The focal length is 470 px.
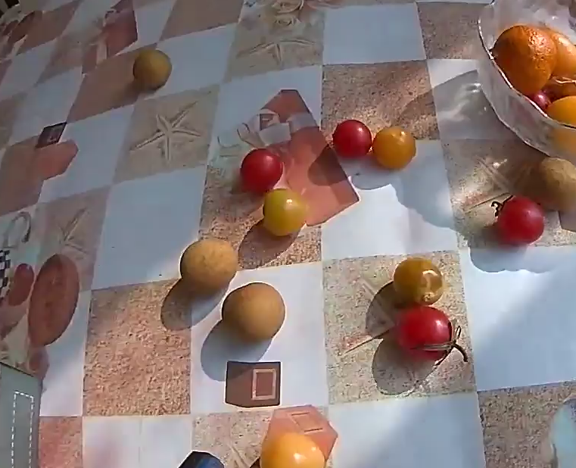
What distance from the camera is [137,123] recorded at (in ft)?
0.954

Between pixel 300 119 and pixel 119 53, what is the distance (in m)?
0.186

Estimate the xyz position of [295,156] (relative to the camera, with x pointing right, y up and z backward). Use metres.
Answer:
(0.003, 0.041, -0.247)

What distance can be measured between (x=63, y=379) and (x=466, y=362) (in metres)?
0.201

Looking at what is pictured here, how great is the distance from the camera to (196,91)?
292mm

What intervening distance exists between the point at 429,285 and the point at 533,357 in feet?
0.183

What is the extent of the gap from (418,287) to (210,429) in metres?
0.109

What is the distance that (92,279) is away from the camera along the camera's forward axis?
0.243 m

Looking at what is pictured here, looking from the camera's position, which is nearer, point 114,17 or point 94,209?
point 94,209

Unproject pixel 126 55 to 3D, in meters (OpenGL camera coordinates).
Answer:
(-0.133, 0.141, -0.335)

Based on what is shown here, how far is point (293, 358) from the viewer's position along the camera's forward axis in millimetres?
197

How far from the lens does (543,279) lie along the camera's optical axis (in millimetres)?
188

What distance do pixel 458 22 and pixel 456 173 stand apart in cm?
13.1

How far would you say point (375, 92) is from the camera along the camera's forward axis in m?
0.259

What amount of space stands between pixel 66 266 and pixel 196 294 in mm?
92

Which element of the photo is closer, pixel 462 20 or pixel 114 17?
pixel 462 20

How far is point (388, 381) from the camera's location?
0.600 feet

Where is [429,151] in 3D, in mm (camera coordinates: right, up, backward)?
(71, 44, -232)

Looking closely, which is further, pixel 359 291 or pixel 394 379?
pixel 359 291

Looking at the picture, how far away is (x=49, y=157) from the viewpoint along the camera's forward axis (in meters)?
0.301

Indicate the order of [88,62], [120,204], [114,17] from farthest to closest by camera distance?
[114,17], [88,62], [120,204]

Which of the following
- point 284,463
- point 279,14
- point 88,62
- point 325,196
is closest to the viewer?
point 284,463

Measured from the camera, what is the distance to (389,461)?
0.550 ft
